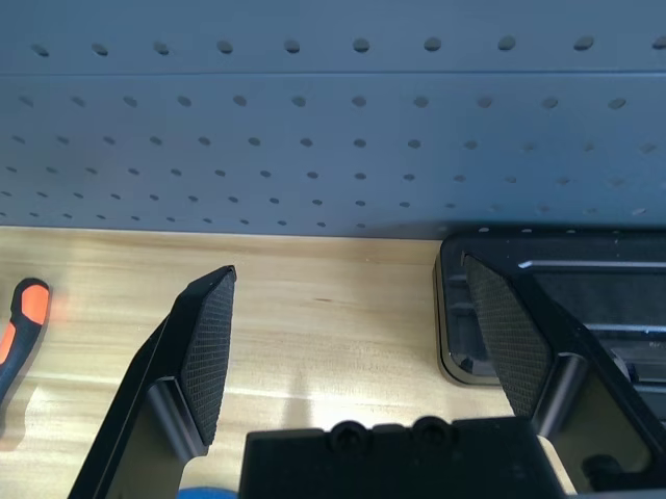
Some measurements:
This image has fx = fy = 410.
Which is farther from the spot the photo was taken from, the surface at (151, 388) or the surface at (116, 338)? -> the surface at (116, 338)
Which is farther from the spot the photo was taken from, the surface at (462, 19) or the surface at (165, 117)? -> the surface at (165, 117)
Depth to the surface at (611, 128), please. Roughly is fine. Don't use digits. -> twenty-five centimetres
What distance separates the surface at (395, 101) from the camera? Roughly is fine. Don't use digits. -> twenty-four centimetres
camera to the surface at (21, 72) distance pls
Roughly is fine. Don't use digits. -> twenty-two centimetres
Estimate how far the surface at (116, 338) lies from the surface at (21, 72) in the physical scene. Roughly is fine. Don't use digits. -> nineteen centimetres
